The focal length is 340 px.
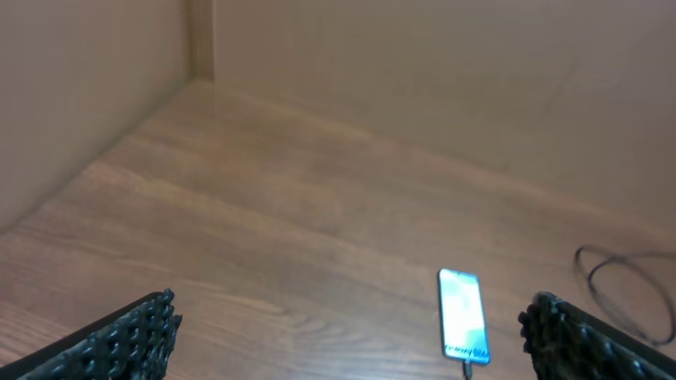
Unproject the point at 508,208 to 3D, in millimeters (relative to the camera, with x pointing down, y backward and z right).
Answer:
(41, -808, 400)

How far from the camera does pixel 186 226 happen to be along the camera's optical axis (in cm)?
60.8

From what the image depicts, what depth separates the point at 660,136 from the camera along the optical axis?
2.493ft

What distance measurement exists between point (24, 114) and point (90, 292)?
29.2 centimetres

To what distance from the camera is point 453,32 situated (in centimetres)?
72.0

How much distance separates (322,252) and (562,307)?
1.824ft

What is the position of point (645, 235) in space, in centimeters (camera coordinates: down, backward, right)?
(11.1, -83.8, 75.6)

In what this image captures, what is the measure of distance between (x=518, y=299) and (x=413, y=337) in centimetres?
23.4

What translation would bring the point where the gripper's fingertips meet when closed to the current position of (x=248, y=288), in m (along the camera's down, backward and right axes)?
(0.124, -0.459, -0.145)

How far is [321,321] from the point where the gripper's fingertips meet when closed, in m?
0.478

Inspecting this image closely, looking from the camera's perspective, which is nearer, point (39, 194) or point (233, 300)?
point (233, 300)

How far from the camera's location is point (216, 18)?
32.29 inches

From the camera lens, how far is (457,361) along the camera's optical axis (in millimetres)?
537

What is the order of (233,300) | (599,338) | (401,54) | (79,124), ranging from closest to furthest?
1. (599,338)
2. (233,300)
3. (79,124)
4. (401,54)

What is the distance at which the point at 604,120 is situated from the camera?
0.766 metres

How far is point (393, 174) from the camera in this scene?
31.98 inches

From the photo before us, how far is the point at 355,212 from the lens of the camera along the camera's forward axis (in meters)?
0.708

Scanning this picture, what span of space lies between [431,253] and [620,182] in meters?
0.573

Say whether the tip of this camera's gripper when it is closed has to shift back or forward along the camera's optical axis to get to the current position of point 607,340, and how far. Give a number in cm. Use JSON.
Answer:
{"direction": "back", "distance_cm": 2.7}

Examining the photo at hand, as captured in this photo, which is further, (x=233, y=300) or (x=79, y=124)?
(x=79, y=124)

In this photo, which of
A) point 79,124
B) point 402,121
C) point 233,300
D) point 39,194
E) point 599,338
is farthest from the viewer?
point 402,121

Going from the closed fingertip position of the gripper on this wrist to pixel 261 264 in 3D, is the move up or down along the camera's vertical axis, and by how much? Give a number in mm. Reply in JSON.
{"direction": "down", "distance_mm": 92}

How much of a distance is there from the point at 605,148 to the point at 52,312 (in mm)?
1117

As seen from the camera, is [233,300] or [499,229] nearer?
[233,300]

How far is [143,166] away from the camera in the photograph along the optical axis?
68.3 cm

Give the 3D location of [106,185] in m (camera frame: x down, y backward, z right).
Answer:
(-0.011, -0.635, -0.434)

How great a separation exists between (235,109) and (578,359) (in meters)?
0.883
